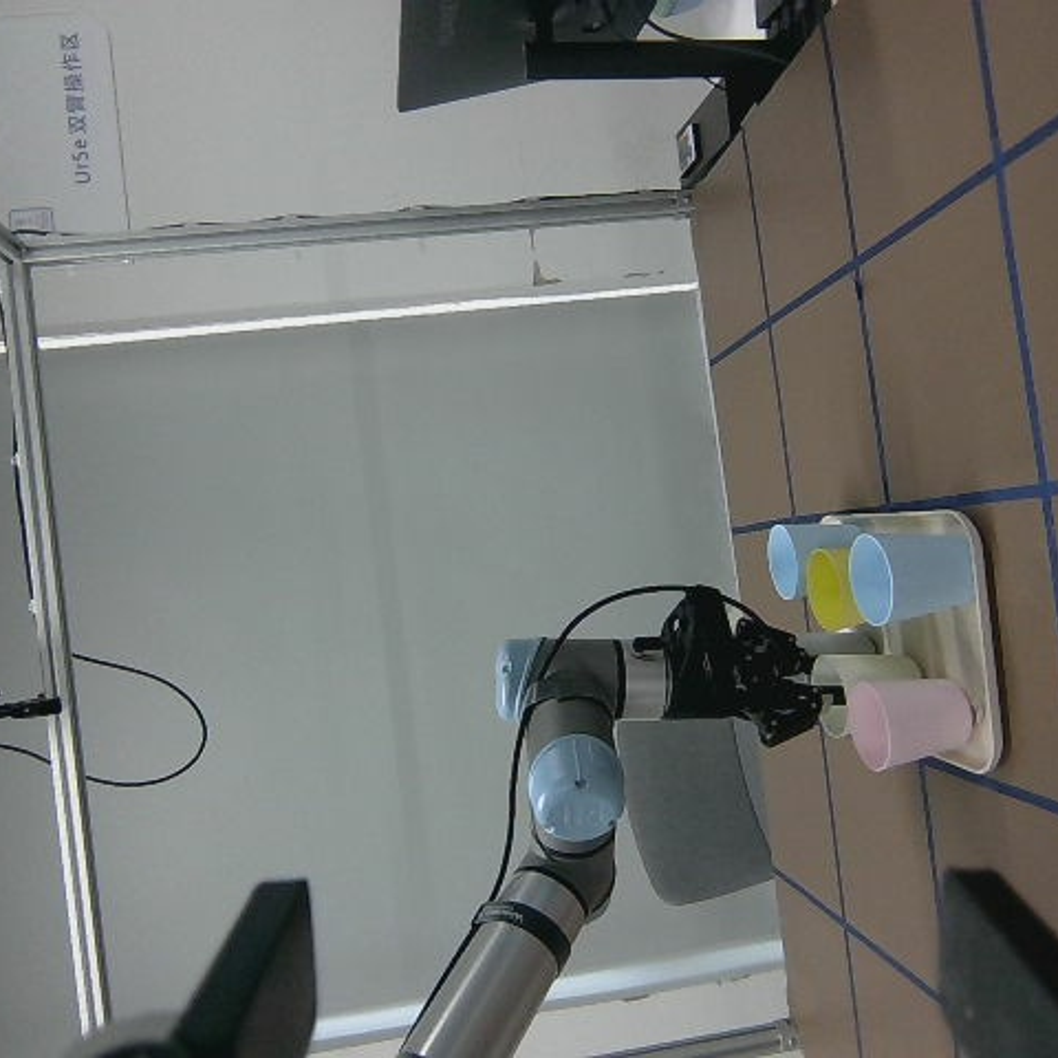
<question>Not the length, the width: how wide is the IKEA cup located at x=909, y=574? Give it in m. Round it. Answer in JSON.</question>
<answer>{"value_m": 0.07}</answer>
<question>Measure the IKEA cup located at x=909, y=574 for me, longest side. Give it in m. Round it. Answer in JSON.</question>
<answer>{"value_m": 0.09}</answer>
